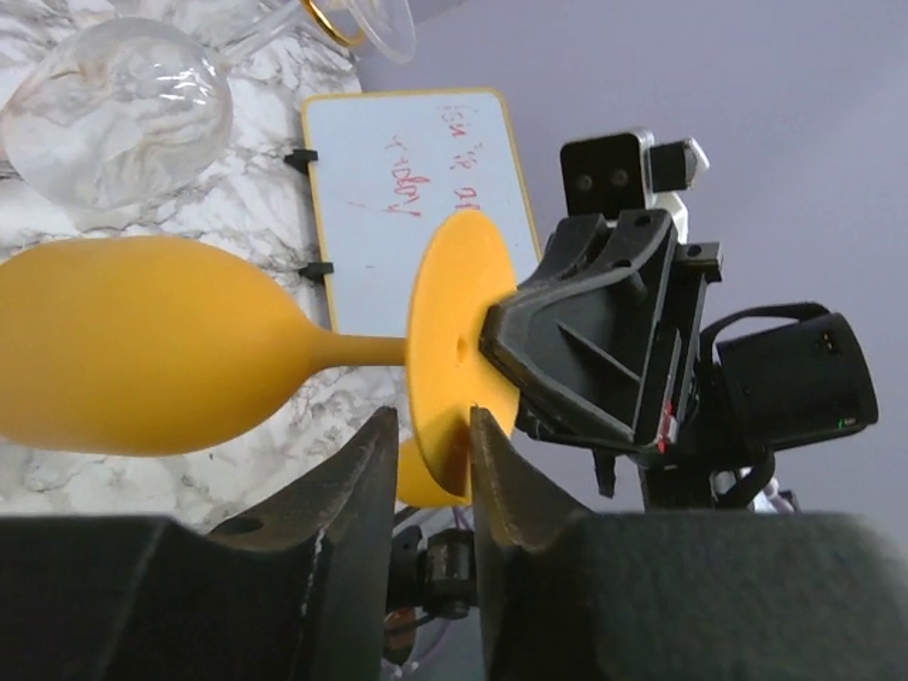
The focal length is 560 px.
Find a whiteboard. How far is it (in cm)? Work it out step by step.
Location: (407, 159)
Edge pixels: (316, 222), (525, 192)
Size in the image = √((525 − 316)² + (222 − 192)²) = 211 px
Physical size ≈ 28.0 cm
Depth = focal length × physical size ÷ size in the image = 560 × 28.0 ÷ 211 = 74.3 cm
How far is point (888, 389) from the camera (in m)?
0.685
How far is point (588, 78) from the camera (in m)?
0.819
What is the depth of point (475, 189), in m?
0.740
